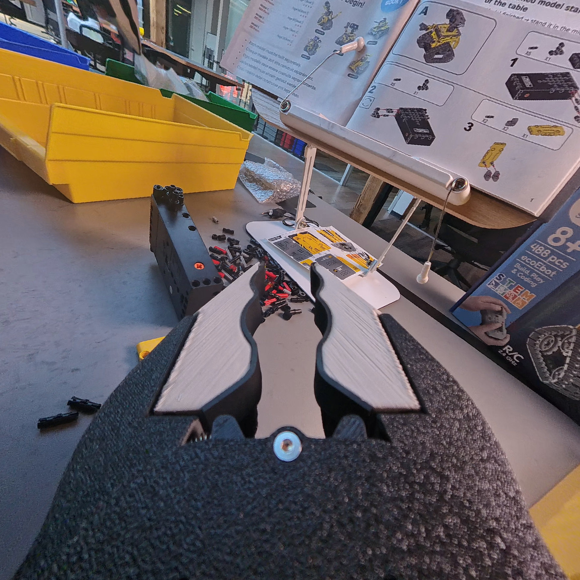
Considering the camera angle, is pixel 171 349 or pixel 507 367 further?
pixel 507 367

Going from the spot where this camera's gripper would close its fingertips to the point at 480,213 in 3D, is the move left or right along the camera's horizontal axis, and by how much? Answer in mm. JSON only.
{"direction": "right", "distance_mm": 173}

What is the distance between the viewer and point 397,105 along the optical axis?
0.23 m

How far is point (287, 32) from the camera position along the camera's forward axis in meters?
0.27

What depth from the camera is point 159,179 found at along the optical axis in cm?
34.5

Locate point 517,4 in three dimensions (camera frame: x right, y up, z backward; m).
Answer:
(0.191, 0.239, -0.204)

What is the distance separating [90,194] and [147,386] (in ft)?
1.08

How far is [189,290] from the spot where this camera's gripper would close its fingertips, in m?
0.08

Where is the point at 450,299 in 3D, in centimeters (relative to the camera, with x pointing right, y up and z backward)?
(28.1, -1.7, -42.5)

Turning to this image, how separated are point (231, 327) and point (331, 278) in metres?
0.06

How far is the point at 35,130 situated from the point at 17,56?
3.21 inches

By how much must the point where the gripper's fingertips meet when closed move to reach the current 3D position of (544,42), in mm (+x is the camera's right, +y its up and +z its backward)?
(203, 183, -42)

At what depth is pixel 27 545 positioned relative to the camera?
102mm

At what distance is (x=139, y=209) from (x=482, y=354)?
0.49 metres

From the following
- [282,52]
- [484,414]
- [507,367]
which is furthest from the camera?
[507,367]

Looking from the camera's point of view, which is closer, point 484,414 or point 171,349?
point 171,349

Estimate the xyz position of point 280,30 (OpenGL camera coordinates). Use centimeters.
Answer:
(-1.1, 29.3, -27.5)

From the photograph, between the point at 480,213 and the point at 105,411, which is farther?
the point at 480,213

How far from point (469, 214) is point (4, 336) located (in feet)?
1.22

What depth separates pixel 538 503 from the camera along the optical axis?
18.9 centimetres

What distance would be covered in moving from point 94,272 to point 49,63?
0.35m

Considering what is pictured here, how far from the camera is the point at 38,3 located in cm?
420.9

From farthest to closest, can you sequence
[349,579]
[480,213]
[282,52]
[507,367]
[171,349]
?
1. [507,367]
2. [282,52]
3. [480,213]
4. [171,349]
5. [349,579]

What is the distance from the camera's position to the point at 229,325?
0.09 metres

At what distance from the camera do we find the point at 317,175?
405.0 centimetres

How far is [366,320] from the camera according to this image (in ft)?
0.30

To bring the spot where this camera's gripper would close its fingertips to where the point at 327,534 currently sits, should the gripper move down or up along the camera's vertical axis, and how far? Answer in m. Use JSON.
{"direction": "down", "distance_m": 0.055}
